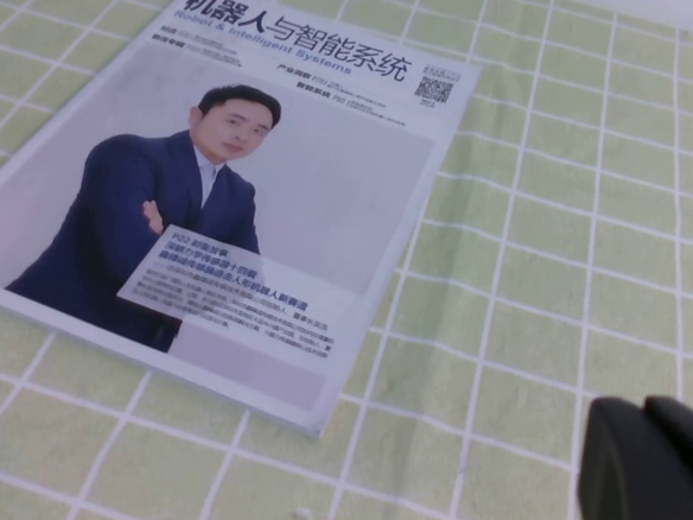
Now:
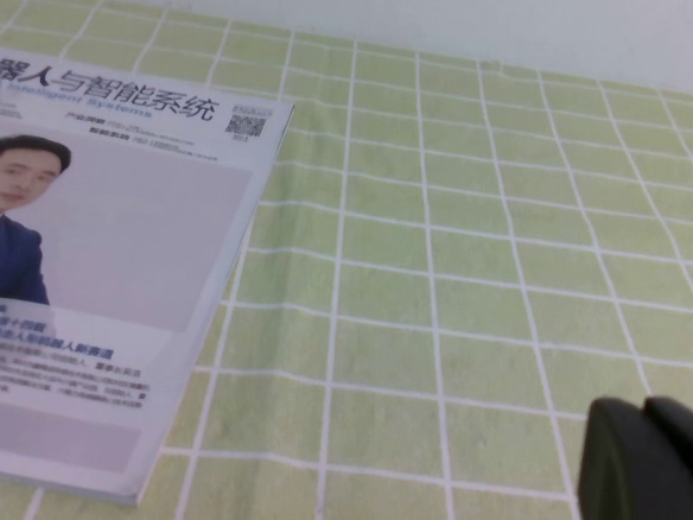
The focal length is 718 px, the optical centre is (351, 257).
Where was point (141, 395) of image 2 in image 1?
[327, 347]
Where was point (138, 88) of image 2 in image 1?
[340, 41]
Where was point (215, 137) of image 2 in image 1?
[405, 100]
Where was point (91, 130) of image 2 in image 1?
[299, 84]
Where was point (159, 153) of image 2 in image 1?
[354, 113]
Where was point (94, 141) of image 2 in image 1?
[300, 97]
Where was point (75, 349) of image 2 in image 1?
[278, 298]
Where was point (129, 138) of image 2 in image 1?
[330, 95]
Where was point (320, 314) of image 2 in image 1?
[481, 293]
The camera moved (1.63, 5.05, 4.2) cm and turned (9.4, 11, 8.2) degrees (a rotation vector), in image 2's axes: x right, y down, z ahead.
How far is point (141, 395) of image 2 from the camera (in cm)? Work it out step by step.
Match in image 1: (327, 347)
Lens distortion: small
Corrected for the turn = (327, 347) rotated by (-9.4, -11, -8.2) degrees = (206, 487)
Parallax in y = 487 - 395 = 92 px
Pixels from centre = 487 - 257 = 230 px
Depth = (focal length * move down - pixels from centre * move ahead) / parallax = (718 * 5.05 - 230 * 4.2) / 92 = (3625.9 - 966) / 92 = 2659.9 / 92 = 28.9 cm
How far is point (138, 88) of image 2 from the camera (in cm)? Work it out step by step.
Match in image 1: (340, 41)
Lens distortion: small
Corrected for the turn = (340, 41) rotated by (-9.4, -11, -8.2) degrees = (181, 174)
Parallax in y = 174 - 88 = 86 px
Pixels from centre = 174 - 257 = -83 px
Depth = (focal length * move down - pixels from centre * move ahead) / parallax = (718 * 5.05 - (-83) * 4.2) / 86 = (3625.9 - (-348.6)) / 86 = 3974.5 / 86 = 46.2 cm
